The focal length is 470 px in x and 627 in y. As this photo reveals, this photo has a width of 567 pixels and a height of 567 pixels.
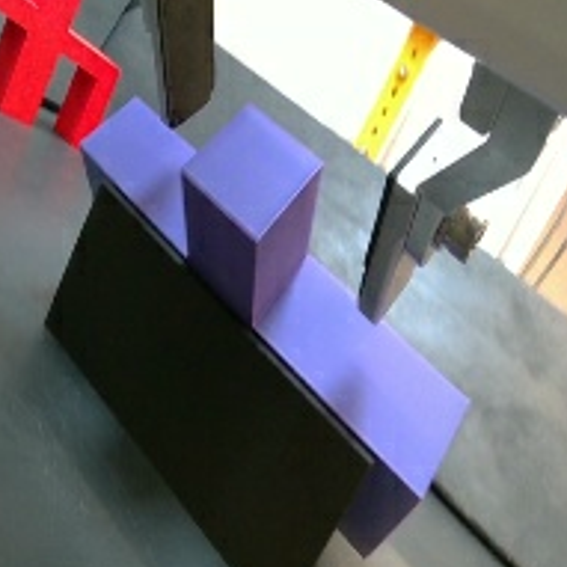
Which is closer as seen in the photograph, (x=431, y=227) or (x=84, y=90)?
(x=431, y=227)

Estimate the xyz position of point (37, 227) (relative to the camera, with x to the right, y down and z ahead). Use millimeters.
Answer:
(-130, -22, 234)

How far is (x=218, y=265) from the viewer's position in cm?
14.4

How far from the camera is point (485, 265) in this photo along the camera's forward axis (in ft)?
1.484

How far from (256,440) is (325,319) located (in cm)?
3.7

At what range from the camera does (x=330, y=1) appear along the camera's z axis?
65.4 centimetres

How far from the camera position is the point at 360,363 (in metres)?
0.149

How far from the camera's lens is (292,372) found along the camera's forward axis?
14.8 cm

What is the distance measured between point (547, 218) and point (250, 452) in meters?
0.506

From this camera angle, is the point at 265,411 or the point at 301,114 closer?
the point at 265,411

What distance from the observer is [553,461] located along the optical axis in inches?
14.54

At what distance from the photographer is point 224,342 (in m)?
0.149

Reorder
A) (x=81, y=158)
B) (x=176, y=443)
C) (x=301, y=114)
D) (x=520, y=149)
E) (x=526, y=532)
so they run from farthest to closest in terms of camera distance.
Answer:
1. (x=301, y=114)
2. (x=81, y=158)
3. (x=526, y=532)
4. (x=176, y=443)
5. (x=520, y=149)

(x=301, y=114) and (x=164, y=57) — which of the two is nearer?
(x=164, y=57)

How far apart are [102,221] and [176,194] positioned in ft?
0.093

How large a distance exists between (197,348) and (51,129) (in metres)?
0.338

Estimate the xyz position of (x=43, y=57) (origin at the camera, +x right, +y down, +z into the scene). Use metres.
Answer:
(-0.189, -0.133, 0.347)

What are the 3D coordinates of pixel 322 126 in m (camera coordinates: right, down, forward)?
(0.042, -0.130, 0.516)

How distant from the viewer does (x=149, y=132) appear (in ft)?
0.605

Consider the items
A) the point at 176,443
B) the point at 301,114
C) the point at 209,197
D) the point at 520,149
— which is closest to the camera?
the point at 520,149

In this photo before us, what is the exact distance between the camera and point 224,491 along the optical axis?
0.148m

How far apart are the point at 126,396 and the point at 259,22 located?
621 millimetres

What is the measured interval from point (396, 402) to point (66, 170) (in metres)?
0.296
